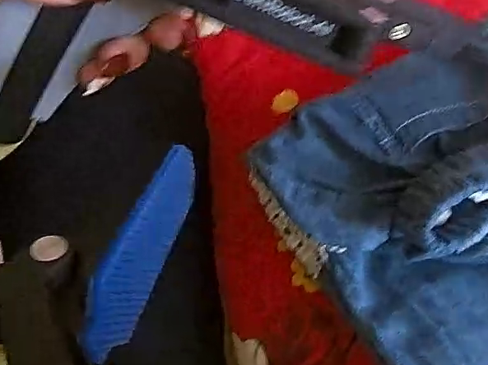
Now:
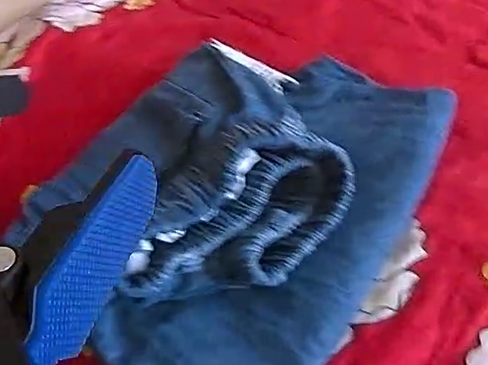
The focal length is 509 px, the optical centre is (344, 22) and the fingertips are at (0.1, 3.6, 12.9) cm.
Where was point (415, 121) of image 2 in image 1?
out of view
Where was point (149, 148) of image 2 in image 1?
[458, 94]
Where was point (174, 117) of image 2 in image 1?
out of view
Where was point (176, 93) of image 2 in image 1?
out of view
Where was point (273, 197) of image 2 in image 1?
out of view
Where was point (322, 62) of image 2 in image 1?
out of view
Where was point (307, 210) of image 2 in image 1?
out of view
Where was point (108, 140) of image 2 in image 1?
[406, 72]
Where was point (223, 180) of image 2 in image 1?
out of view
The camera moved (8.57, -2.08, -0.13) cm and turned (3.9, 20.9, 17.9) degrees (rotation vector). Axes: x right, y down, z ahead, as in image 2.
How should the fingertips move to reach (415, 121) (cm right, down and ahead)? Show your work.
In image 1: out of view, so can't triangulate
Depth by eye ≈ 27.6 cm
Right of the camera = (x − centre x) × depth ÷ focal length = (415 − 344) × 27.6 ÷ 509 = 3.8 cm
Down from the camera = (y − centre y) × depth ÷ focal length = (121 − 22) × 27.6 ÷ 509 = 5.4 cm
Offset = (right, down, depth) − fingertips = (3.8, 5.4, 27.6) − (0.1, 3.6, 12.9) = (3.7, 1.8, 14.7) cm
Between the fingers? no
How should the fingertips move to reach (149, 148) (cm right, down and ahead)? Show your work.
In image 1: (458, 94)
Lens distortion: too large to triangulate
Depth by eye ≈ 26.8 cm
Right of the camera ≈ -11.1 cm
Down from the camera ≈ 7.2 cm
Offset = (right, down, depth) − fingertips = (-11.1, 7.2, 26.8) − (0.1, 3.6, 12.9) = (-11.2, 3.6, 13.9) cm
Between the fingers? no
